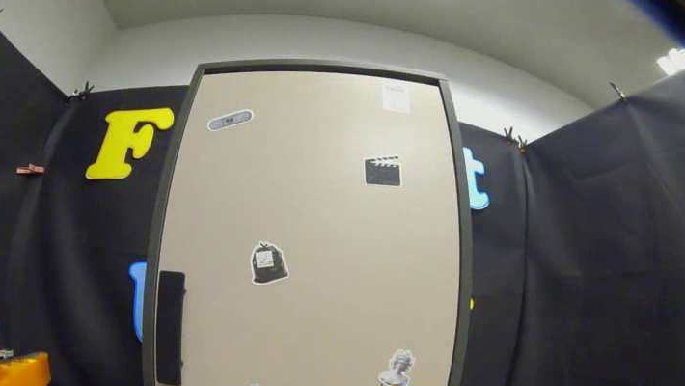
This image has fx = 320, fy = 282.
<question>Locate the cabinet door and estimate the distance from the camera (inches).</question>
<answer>(316, 333), 11.1 inches</answer>
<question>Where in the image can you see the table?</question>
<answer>I don't see the table anywhere in the frame.</answer>
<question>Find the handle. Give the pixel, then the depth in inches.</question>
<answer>(171, 328), 10.6 inches</answer>
